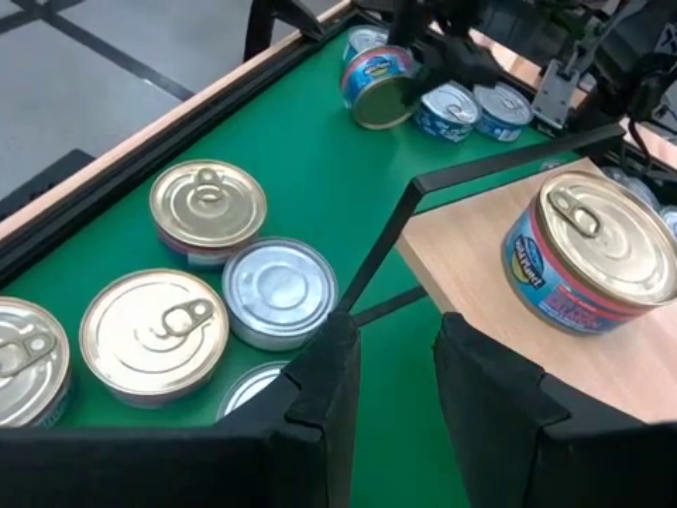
To avoid the gold-lidded tin seen at (209, 199), the gripper should sidestep right.
The canned seafood tin seen at (594, 258) is out of line with the gripper, and to fix that it must be moved in the image to the left.
Pushing the gold-lidded tin seen at (209, 199) to the canned seafood tin seen at (594, 258) moves it, in depth from the camera, closer
